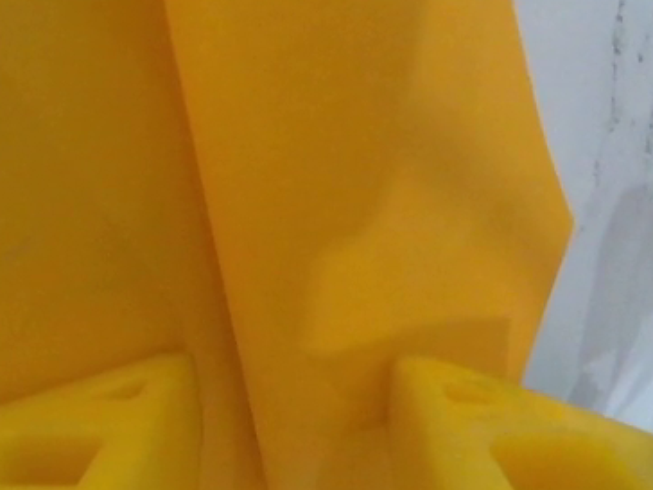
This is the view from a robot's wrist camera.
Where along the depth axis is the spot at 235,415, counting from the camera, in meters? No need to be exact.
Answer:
0.10 m
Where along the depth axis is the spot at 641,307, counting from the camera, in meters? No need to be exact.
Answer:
0.22 m
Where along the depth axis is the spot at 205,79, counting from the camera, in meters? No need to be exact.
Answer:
0.07 m
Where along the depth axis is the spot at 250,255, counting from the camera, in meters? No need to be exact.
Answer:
0.08 m
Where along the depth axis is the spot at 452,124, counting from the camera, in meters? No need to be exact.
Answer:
0.09 m
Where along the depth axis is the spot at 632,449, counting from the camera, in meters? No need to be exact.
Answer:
0.07 m
